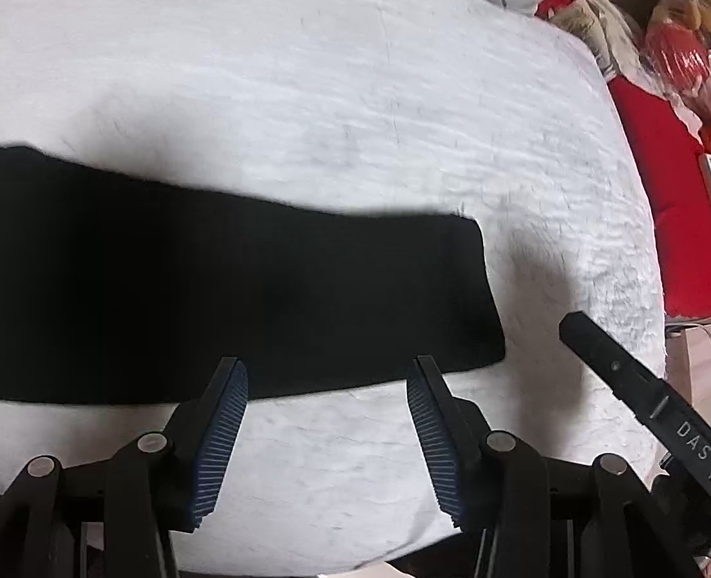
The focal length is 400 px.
<question>Give me the depth of the black pants near (140, 272). Give it in inches.</question>
<answer>Approx. 7.4 inches.</answer>
<question>Checking: how far is the white quilted bed near (321, 52) from my camera right now in inches?</question>
<answer>Approx. 10.5 inches.</answer>
<question>How much farther off is the spot at (530, 221) than the spot at (114, 357) in inches?</question>
<answer>Approx. 4.8 inches.</answer>
<question>Depth comparison between the spot at (633, 184) and the spot at (47, 370): which is farther?</question>
<answer>The spot at (633, 184).</answer>
<question>What is the distance between the camera and the spot at (196, 473) in inches?</question>
<answer>Approx. 2.7 inches.</answer>
<question>Estimate the camera's range to the spot at (436, 49). Give it in inches.</question>
<answer>Approx. 12.4 inches.</answer>
<question>Could you work out the distance between the white quilted bed near (321, 52) and the black pants near (140, 272) in inches?</question>
<answer>Approx. 8.3 inches.</answer>
<question>Estimate how far from the lens the spot at (20, 44) is. Give it in inches.</question>
<answer>Approx. 7.2 inches.</answer>
